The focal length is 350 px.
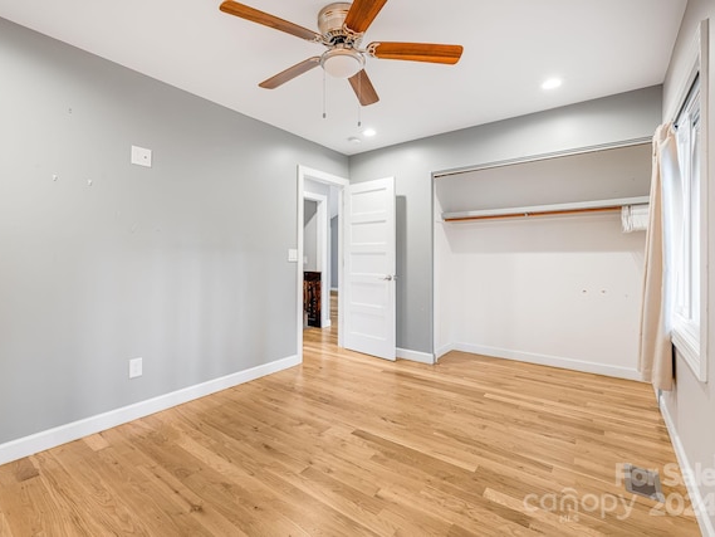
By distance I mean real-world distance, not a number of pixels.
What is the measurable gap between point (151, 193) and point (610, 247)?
4212 millimetres

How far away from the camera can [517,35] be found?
219 centimetres

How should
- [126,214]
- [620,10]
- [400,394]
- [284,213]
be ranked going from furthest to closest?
[284,213] > [400,394] > [126,214] > [620,10]

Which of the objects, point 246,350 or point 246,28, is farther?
point 246,350

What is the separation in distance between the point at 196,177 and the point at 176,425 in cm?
194

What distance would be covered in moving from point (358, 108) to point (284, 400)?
2.65m

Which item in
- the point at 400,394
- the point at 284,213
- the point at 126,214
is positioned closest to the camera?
the point at 126,214

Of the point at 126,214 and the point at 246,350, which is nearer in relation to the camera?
the point at 126,214

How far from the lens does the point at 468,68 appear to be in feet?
8.32

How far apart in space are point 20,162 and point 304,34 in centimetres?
185

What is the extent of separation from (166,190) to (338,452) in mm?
2302

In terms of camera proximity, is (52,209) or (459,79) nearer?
(52,209)

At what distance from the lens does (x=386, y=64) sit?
2447 mm

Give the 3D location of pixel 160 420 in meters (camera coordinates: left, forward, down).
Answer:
(1.45, 2.48, 1.12)

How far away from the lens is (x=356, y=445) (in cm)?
219

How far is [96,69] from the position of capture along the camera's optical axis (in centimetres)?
229

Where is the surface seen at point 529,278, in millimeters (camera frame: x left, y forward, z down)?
(-1943, 4009, 114)

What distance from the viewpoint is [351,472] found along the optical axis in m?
1.91

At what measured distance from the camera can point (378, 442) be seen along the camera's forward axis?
2.23m

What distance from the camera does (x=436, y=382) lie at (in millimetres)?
3317

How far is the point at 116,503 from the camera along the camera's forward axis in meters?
1.63

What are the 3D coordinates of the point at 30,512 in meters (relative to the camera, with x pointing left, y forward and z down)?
(1.53, 1.55, 1.14)

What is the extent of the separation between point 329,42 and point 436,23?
0.67 metres
